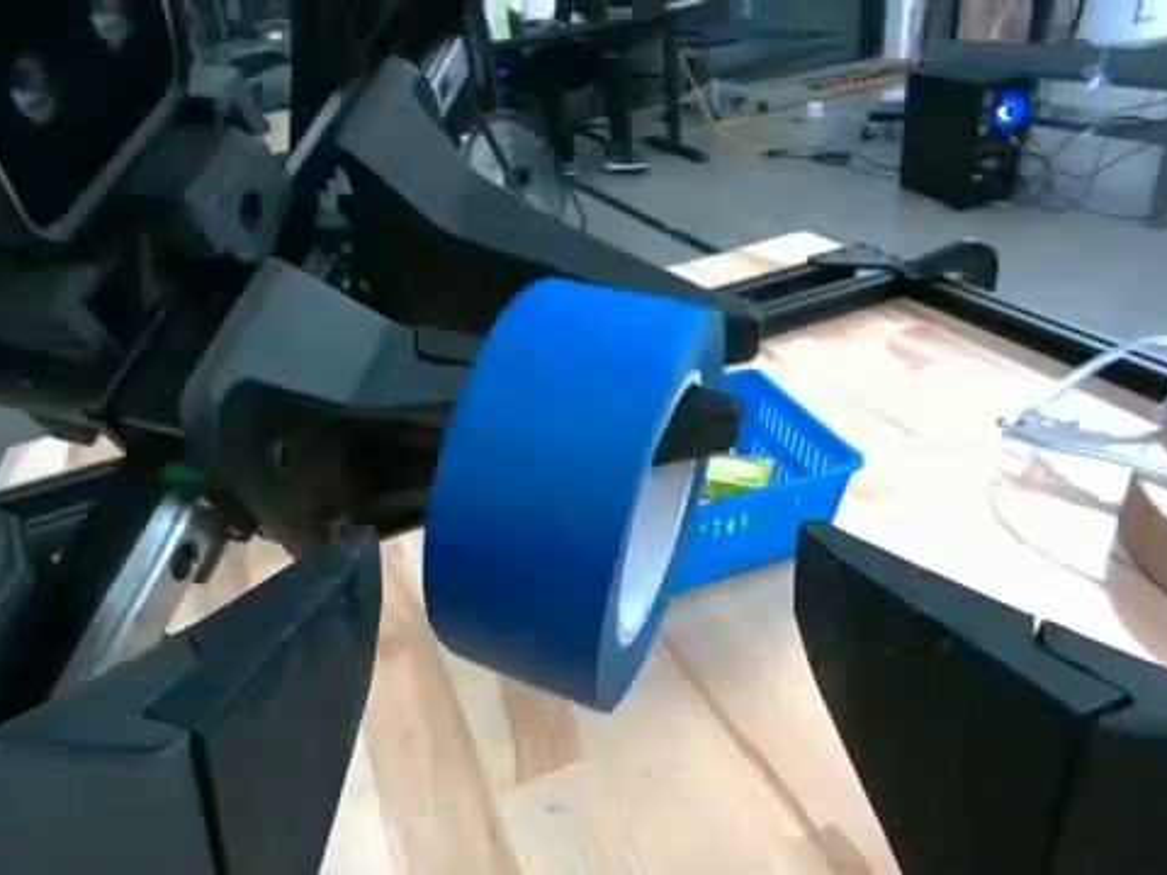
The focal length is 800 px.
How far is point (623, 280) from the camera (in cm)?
13.1
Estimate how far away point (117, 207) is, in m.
0.125
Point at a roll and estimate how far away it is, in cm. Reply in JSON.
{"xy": [572, 489], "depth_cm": 9.4}
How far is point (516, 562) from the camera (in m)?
0.096
